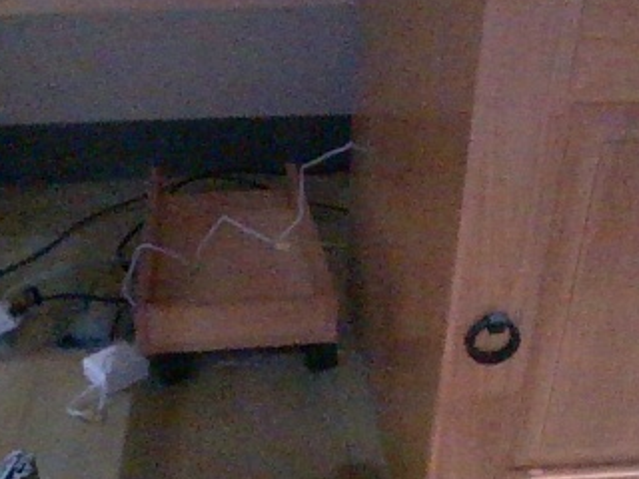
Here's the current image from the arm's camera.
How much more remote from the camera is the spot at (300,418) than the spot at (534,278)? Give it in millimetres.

350 millimetres farther.

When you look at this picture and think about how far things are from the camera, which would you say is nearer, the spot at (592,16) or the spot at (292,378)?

The spot at (592,16) sits closer.

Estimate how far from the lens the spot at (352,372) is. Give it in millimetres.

Approximately 1015 millimetres.

